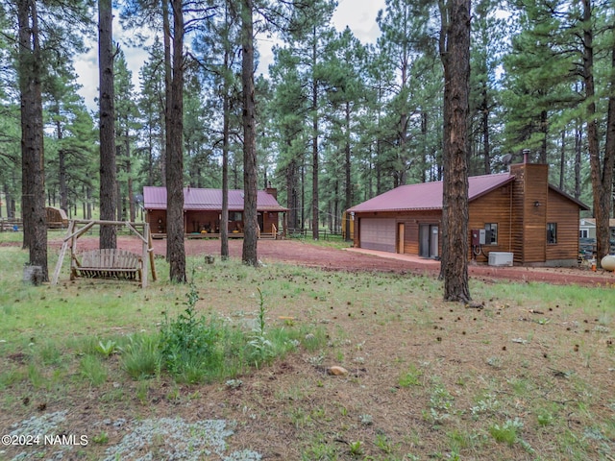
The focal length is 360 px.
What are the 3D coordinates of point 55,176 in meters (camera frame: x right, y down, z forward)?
(-22.91, -4.93, 32.25)

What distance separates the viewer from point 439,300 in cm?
660

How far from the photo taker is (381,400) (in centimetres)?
279

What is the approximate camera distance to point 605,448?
7.23 ft

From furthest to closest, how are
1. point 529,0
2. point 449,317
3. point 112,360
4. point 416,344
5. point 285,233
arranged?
point 285,233 → point 529,0 → point 449,317 → point 416,344 → point 112,360

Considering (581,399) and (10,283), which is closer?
(581,399)

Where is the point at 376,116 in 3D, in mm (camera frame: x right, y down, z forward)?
(5547, -9193, 28672)

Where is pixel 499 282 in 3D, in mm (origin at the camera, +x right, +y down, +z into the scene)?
(5322, 1454, 9859)

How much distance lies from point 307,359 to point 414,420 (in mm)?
1300

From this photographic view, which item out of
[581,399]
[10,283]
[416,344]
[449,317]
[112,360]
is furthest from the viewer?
[10,283]

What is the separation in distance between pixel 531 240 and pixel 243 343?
57.8ft

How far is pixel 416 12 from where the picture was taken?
10.5 metres

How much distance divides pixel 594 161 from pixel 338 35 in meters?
17.2

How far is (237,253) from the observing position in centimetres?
1800

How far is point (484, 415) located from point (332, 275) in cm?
798

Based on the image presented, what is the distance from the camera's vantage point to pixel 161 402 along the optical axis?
2674 mm

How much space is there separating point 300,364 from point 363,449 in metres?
1.35

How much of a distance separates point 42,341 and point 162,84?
22.6m

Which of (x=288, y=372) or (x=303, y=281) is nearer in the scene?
(x=288, y=372)

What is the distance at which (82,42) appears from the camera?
363 inches

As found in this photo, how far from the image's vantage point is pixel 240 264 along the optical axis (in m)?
11.8

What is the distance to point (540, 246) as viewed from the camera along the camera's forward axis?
17.4 metres
